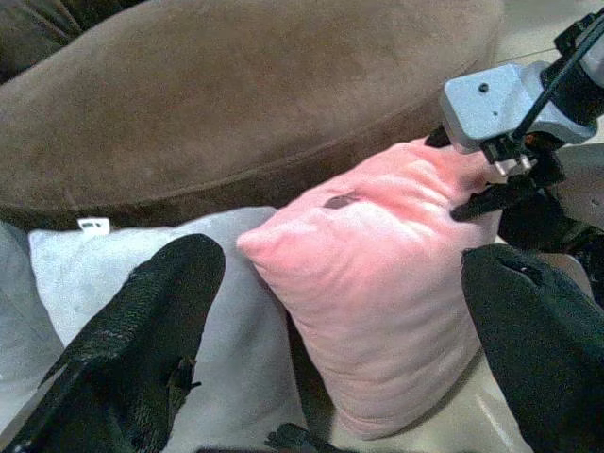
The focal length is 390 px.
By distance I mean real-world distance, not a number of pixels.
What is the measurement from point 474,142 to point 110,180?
31.9 cm

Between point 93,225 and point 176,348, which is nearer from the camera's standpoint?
point 176,348

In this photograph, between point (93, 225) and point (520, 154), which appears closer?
point (520, 154)

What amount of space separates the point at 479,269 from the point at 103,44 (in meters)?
0.524

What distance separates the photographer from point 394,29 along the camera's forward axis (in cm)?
38.9

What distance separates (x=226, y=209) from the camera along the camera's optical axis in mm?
380

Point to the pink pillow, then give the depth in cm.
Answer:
(377,284), 32.2 cm

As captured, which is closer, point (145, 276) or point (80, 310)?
point (145, 276)

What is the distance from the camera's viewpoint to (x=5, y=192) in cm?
40.2

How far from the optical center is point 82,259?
1.147ft

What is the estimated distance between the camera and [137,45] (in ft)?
1.427

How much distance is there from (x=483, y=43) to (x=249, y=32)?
0.819 feet

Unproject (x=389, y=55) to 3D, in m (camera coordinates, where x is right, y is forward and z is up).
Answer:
(0.082, 0.378, 0.170)

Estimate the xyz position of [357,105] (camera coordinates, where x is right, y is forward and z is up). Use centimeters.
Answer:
(4.8, 36.3, 11.5)

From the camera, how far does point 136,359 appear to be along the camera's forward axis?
61 mm

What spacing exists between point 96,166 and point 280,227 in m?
0.202

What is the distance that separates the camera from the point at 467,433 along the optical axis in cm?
51.8

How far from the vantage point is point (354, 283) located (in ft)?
1.046
